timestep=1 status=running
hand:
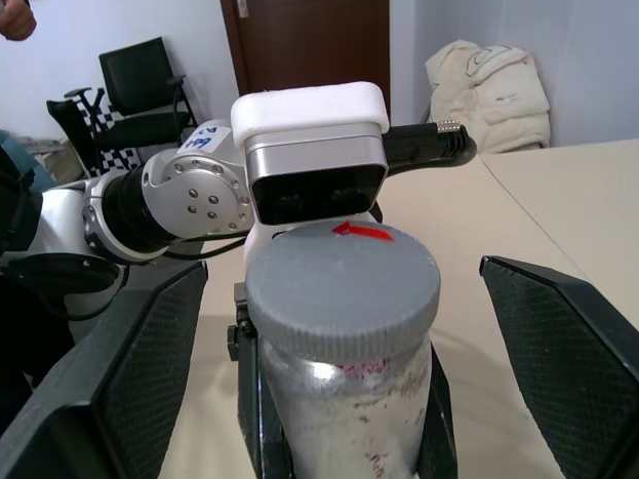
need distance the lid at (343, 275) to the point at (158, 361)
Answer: 1.5 inches
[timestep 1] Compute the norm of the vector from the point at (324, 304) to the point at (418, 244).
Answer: 1.3 inches
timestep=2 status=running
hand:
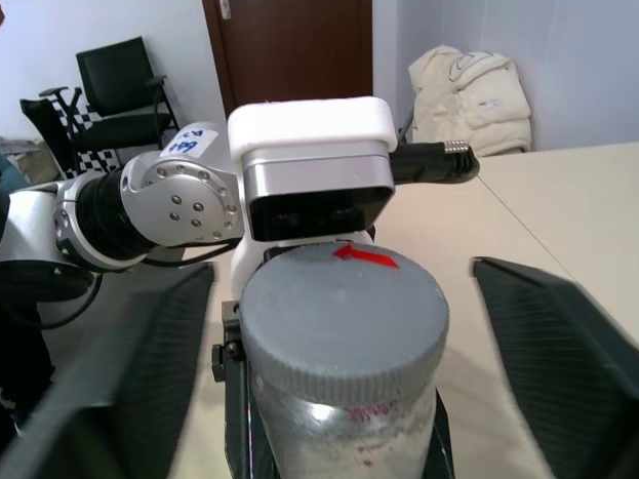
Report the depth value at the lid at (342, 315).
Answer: 3.1 inches
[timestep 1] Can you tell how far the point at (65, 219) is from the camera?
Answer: 10.5 inches
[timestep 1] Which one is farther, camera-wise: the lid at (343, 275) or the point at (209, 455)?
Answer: the point at (209, 455)
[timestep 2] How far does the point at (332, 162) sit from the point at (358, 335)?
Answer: 1.7 inches
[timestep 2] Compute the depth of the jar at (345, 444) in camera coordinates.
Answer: 3.0 inches
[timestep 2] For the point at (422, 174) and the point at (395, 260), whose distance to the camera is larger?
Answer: the point at (422, 174)
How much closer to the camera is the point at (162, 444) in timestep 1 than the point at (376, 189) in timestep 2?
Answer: 1.1 inches
